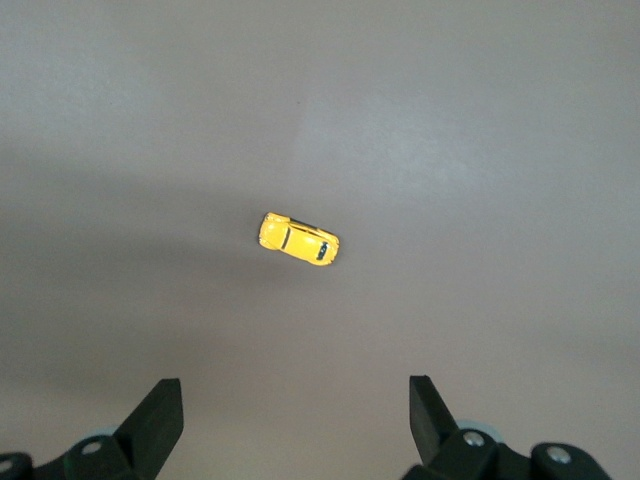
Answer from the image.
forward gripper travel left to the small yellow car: 32.6 cm
